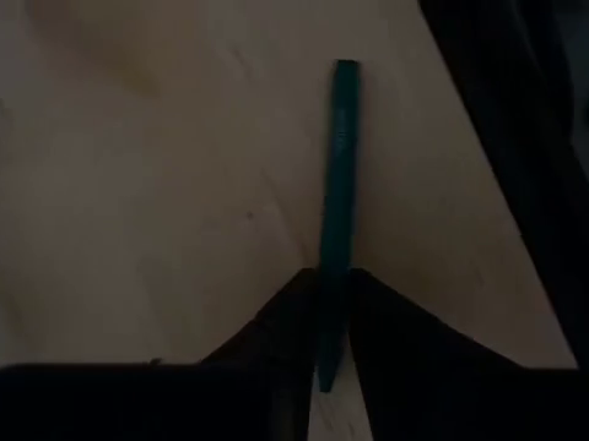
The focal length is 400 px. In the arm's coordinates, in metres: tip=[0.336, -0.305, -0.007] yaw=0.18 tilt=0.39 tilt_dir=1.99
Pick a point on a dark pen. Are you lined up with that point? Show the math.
Dark pen: pixel (334, 221)
Going straight down, the gripper lands at: (338, 293)
Gap right in the picture: about -0.001 m
Gap up in the picture: about 0.019 m
Picture right, in the arm's axes = (cos(yaw), sin(yaw)) = (cos(0.18), sin(0.18)) = (0.984, 0.179)
Picture up, in the arm's axes = (-sin(yaw), cos(yaw)) = (-0.179, 0.984)
Move = gap right * picture right + gap up * picture up = -0.001 * (0.984, 0.179) + 0.019 * (-0.179, 0.984) = (-0.004, 0.019) m
Target = tip + move = (0.336, -0.305) + (-0.004, 0.019) = (0.332, -0.286) m
Distance to move = sqrt((-0.004)^2 + 0.019^2) = 0.019 m
Lined up (within 0.02 m)? 0.019 < 0.02, so yes
